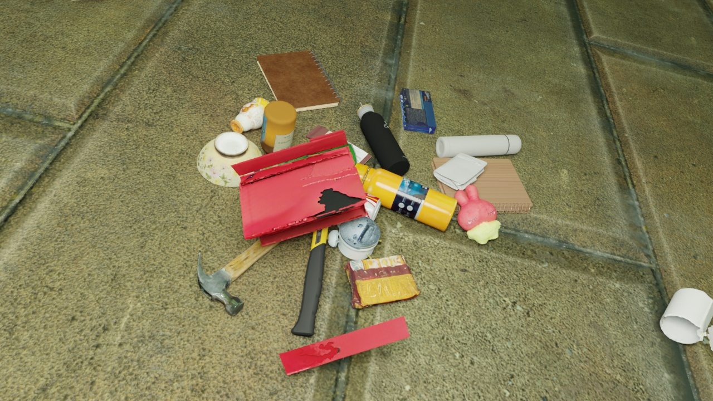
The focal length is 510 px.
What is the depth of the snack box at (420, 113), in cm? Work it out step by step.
Edges: (418, 89), (418, 131)
Physical size parallel to the image plane ≈ 11.2 cm
Size in pixels = 131 - 89 = 42 px
Depth = focal length · physical size / size in pixels = 510 · 11.2 / 42 = 136.0 cm
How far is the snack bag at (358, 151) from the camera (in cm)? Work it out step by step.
Edges: (311, 130), (369, 159)
Physical size parallel to the image plane ≈ 15.6 cm
Size in pixels = √((369 - 311)² + (159 - 130)²) = 65 px
Depth = focal length · physical size / size in pixels = 510 · 15.6 / 65 = 122.4 cm
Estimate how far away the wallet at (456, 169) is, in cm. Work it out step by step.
Edges: (443, 183), (479, 159)
Physical size parallel to the image plane ≈ 10.3 cm
Size in pixels = √((479 - 443)² + (183 - 159)²) = 43 px
Depth = focal length · physical size / size in pixels = 510 · 10.3 / 43 = 122.2 cm
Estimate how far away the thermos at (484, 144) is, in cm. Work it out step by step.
Edges: (435, 147), (521, 144)
Physical size parallel to the image plane ≈ 21.8 cm
Size in pixels = √((521 - 435)² + (147 - 144)²) = 86 px
Depth = focal length · physical size / size in pixels = 510 · 21.8 / 86 = 129.3 cm
